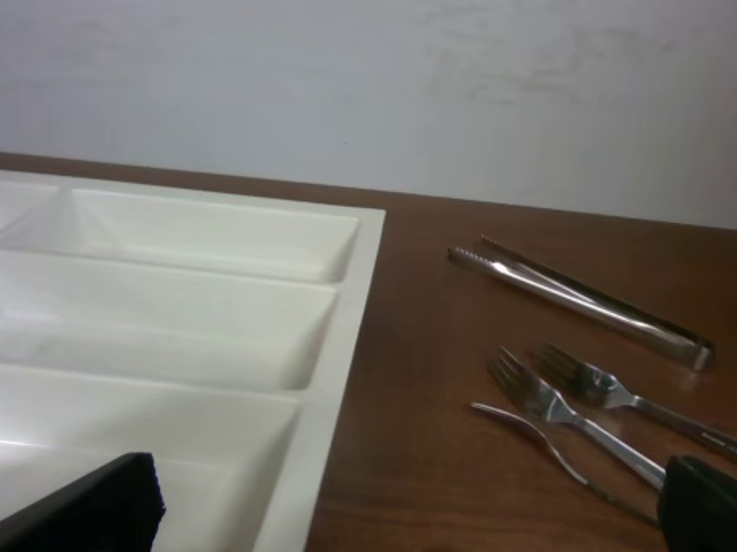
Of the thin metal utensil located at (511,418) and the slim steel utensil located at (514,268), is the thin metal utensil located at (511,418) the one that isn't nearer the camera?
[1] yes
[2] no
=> [2] no
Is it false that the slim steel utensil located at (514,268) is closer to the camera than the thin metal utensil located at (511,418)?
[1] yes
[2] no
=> [1] yes
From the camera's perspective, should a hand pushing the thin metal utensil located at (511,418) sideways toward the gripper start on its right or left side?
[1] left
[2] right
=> [2] right
